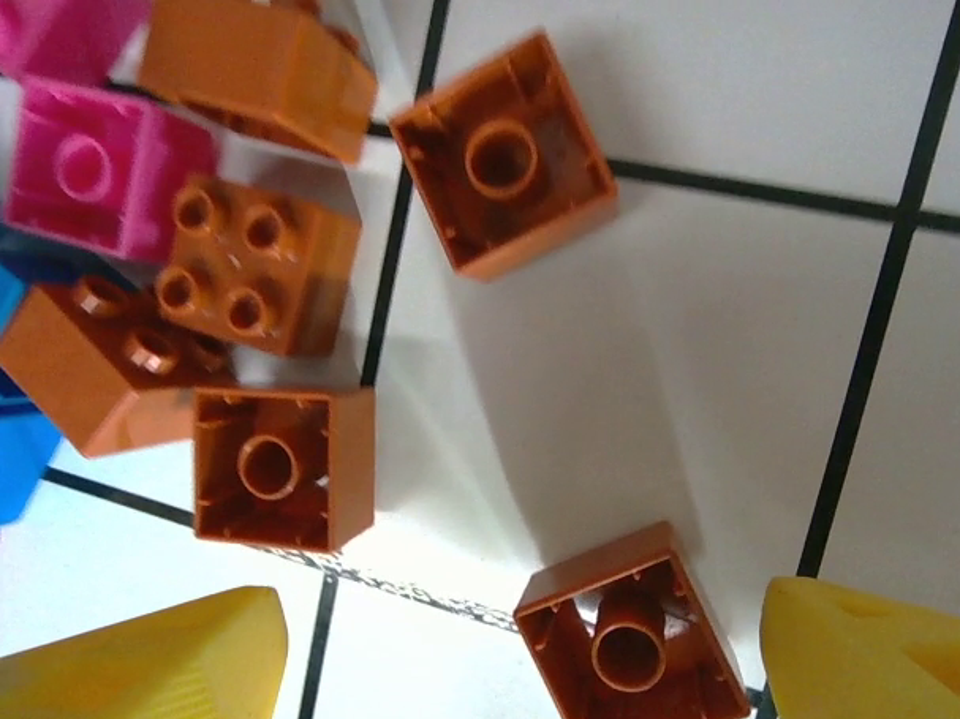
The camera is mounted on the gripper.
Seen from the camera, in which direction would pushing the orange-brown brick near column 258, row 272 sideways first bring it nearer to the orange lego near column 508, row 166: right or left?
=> right
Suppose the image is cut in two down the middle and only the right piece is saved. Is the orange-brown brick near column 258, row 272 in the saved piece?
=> no
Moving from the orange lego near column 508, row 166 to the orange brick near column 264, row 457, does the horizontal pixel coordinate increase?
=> no
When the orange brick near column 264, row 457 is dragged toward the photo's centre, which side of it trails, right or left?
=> left
